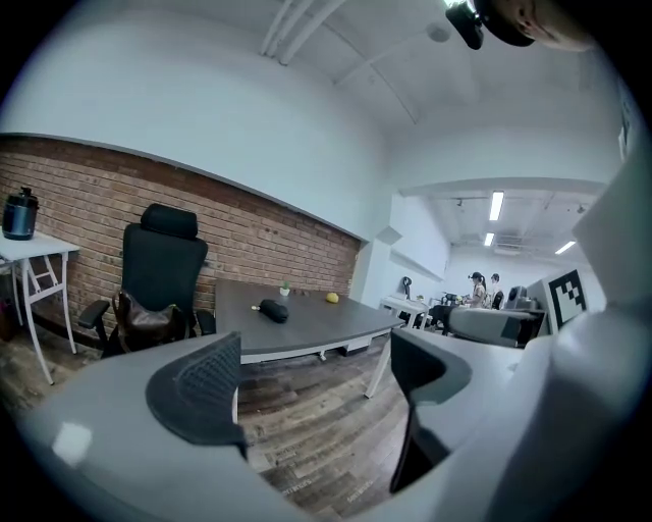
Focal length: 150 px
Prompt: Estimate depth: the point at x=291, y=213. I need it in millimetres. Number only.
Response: 1275

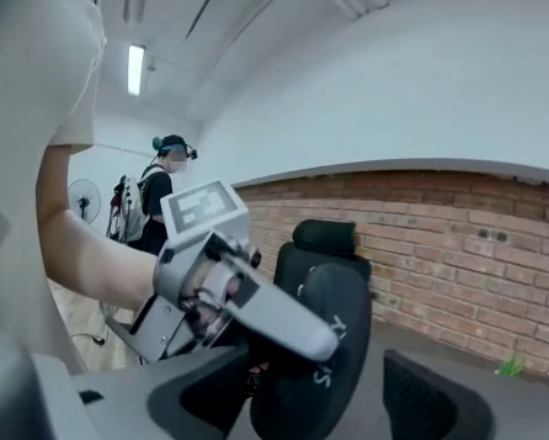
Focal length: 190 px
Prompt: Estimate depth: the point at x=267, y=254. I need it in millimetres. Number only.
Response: 1389

